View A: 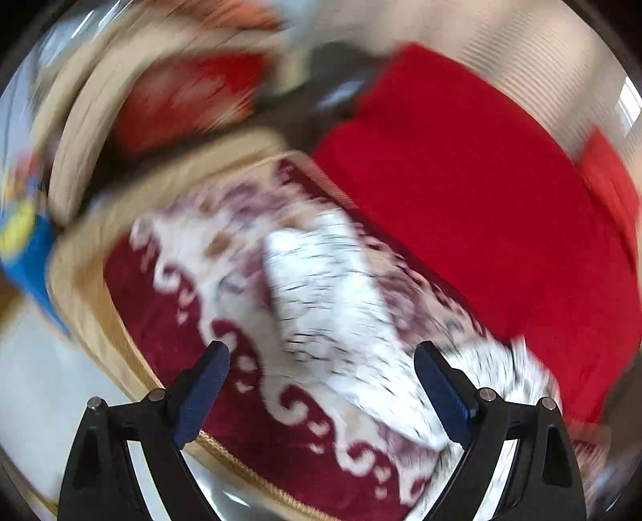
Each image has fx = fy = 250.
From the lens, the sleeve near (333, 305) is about 0.279 metres away.
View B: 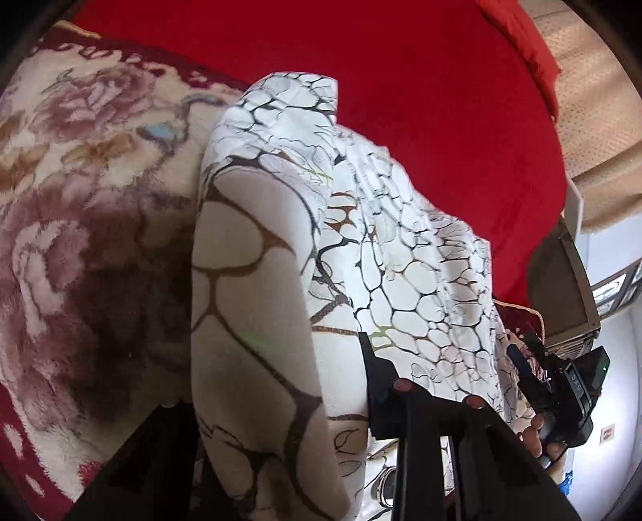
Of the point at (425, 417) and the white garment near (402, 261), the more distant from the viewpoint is the white garment near (402, 261).
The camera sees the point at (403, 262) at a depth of 0.189 metres.
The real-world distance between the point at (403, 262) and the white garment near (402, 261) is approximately 0.002 metres.
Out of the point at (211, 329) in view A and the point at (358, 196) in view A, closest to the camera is the point at (211, 329) in view A.
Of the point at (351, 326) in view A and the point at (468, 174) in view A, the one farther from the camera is the point at (468, 174) in view A.
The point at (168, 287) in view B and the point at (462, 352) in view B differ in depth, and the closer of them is the point at (168, 287) in view B.
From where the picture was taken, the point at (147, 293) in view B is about 0.097 metres away.
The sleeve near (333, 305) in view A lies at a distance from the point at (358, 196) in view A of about 0.331 metres.
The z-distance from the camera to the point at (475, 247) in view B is 0.264 metres.
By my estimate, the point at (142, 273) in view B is 0.097 metres from the camera.
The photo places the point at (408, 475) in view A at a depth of 0.208 metres.
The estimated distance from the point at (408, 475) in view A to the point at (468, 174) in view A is 0.599 metres.
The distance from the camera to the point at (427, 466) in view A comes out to 0.217 metres.
